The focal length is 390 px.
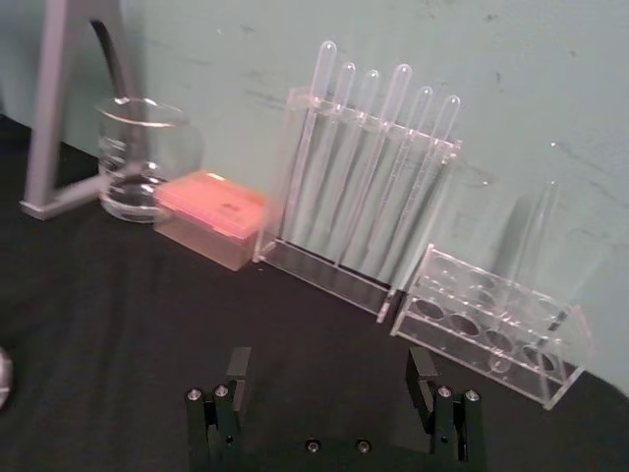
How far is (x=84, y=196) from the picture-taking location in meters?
0.44

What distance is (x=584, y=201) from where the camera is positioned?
1.132 ft

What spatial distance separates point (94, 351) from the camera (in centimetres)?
28.5

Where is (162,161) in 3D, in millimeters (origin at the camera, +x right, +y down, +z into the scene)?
(-160, -80, 414)

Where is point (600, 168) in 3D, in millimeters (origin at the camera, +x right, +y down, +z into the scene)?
(248, -58, 331)

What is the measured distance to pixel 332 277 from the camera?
436mm

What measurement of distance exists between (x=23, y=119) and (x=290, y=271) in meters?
0.49

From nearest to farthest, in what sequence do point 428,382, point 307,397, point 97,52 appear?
point 428,382, point 307,397, point 97,52

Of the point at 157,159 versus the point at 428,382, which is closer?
the point at 428,382

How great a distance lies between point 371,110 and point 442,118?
0.07 m

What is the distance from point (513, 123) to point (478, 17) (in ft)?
0.31

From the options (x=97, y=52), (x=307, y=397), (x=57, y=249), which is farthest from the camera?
(x=97, y=52)

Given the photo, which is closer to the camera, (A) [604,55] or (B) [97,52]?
(A) [604,55]

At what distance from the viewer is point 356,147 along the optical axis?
0.40 meters

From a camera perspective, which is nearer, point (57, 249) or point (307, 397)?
point (307, 397)

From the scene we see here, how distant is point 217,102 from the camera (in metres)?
0.45

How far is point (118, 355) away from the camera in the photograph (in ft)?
0.94

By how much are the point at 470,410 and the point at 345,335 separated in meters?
0.24

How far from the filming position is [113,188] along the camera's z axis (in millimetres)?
417

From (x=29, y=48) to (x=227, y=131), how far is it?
318 millimetres

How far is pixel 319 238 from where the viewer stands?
0.46 m

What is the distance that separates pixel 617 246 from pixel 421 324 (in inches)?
7.51

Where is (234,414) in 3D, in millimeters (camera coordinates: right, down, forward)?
(-27, 61, 131)
